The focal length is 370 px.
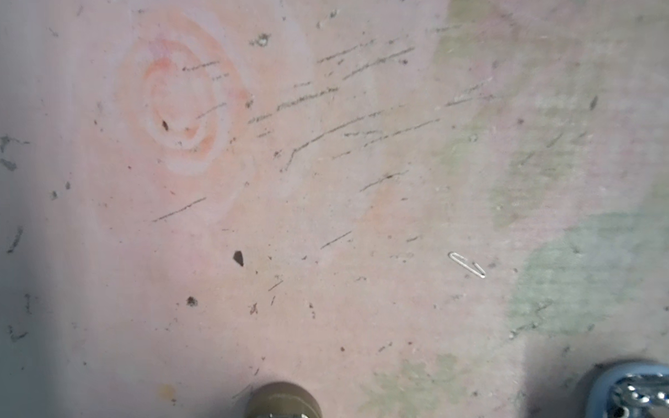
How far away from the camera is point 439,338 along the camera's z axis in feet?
0.397

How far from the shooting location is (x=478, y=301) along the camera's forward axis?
12.1 centimetres

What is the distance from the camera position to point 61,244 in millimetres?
108

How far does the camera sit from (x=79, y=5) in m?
0.104

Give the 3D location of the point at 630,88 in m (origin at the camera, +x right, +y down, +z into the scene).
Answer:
(0.077, -0.028, 0.120)

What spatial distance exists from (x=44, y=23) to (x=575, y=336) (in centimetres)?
18.1

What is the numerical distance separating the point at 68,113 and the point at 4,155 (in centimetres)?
2.5

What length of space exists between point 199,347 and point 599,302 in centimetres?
12.6

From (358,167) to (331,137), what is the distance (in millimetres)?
11

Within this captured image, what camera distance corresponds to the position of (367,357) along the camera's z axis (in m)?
0.119

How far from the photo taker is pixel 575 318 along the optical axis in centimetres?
12.4

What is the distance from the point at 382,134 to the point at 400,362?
67 mm

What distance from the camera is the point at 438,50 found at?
114 mm

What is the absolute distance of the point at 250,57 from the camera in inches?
4.32

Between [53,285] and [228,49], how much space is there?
8.9 cm

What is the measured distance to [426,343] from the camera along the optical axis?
0.396 ft

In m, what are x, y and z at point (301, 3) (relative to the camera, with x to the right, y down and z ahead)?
(-0.010, -0.050, 0.110)

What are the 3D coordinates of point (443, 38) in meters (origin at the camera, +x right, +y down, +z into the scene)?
(0.028, -0.041, 0.114)
